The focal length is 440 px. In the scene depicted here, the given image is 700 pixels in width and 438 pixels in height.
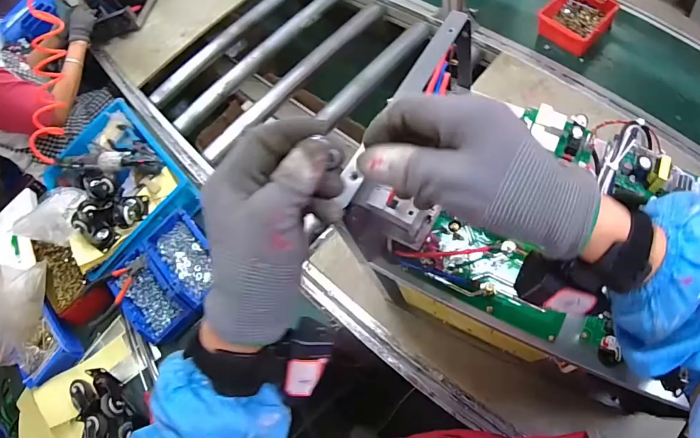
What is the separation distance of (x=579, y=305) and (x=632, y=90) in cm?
76.4

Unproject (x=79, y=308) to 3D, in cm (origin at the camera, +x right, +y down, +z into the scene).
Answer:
(-52.7, 19.8, 73.0)

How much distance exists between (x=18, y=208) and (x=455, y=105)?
1.117 meters

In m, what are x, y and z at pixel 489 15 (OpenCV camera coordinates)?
(0.351, -0.495, 0.955)

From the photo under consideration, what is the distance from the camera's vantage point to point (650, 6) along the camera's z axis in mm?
878

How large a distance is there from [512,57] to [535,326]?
0.680 metres

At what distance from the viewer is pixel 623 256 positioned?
214 millimetres

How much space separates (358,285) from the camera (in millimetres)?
719

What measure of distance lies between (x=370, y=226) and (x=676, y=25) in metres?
1.062

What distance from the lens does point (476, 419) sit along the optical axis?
0.602 metres

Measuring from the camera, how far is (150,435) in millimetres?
298

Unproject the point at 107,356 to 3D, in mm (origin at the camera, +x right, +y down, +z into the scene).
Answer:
(-459, 282, 719)

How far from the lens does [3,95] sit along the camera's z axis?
0.809 metres

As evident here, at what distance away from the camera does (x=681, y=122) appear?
2.355 ft

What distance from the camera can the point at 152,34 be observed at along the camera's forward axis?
1.165 meters

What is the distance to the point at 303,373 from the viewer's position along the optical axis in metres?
0.307
